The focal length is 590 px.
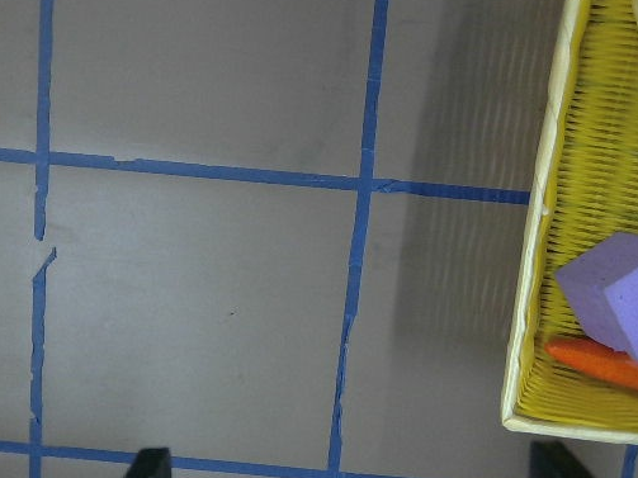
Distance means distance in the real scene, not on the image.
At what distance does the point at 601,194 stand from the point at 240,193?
26.7 centimetres

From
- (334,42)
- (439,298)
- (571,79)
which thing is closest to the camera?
(571,79)

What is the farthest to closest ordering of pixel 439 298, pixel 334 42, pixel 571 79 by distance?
pixel 439 298 > pixel 334 42 > pixel 571 79

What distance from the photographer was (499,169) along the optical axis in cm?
44.3

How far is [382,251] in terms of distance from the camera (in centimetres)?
45.1

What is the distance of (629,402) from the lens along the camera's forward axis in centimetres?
42.9

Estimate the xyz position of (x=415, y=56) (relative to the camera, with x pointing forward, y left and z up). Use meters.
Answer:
(0.430, -0.070, 0.132)

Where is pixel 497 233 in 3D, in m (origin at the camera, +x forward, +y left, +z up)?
(0.450, -0.135, 0.004)

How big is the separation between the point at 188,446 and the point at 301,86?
0.977 ft

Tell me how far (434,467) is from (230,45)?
365 millimetres

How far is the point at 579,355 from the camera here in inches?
16.94

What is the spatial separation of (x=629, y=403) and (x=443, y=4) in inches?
12.47

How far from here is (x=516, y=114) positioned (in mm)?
437

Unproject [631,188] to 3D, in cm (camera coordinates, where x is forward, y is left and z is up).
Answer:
(43.9, -22.9, 3.7)

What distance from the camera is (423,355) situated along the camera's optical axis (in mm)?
463

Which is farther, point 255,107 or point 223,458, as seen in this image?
point 223,458

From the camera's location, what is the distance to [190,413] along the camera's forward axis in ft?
1.54

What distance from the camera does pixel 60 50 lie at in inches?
16.85

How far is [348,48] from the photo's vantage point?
42.9 centimetres

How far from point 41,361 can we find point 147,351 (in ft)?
0.28

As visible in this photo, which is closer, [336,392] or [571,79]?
[571,79]

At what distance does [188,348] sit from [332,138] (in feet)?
0.65
